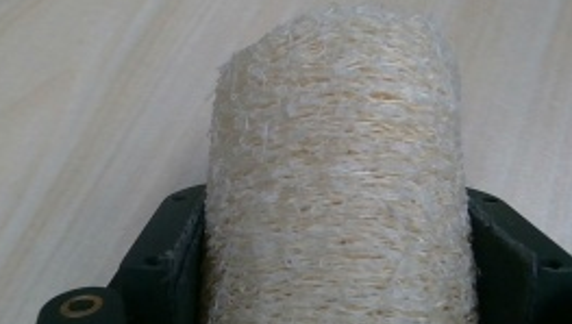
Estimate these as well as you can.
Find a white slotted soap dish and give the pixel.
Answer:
No white slotted soap dish in view, so I can't say.
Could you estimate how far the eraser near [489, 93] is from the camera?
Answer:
No eraser in view, so I can't say.
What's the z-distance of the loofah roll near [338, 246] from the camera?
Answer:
~2.2 inches.
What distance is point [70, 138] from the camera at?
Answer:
~5.4 inches.
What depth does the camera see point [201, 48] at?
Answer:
~5.9 inches.
